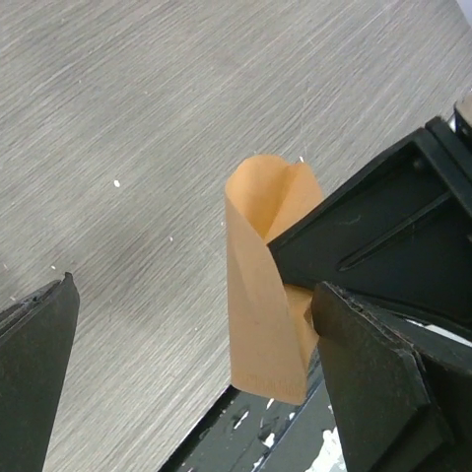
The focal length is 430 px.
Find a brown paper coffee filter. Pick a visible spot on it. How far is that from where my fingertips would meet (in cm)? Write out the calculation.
Where the fingertips would meet: at (196, 290), depth ≈ 14.9 cm
Brown paper coffee filter: at (274, 192), depth ≈ 17.7 cm
Ahead = object depth − fingertip depth = 17.7 − 14.9 = 2.8 cm
Right of the fingertips ≈ 3.2 cm
Down from the fingertips ≈ -3.7 cm
Distance = √(ahead² + right² + down²) = √(2.8² + 3.2² + (-3.7)²) = 5.6 cm
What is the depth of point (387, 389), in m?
0.092
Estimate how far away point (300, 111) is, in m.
0.422
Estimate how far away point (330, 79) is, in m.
0.444
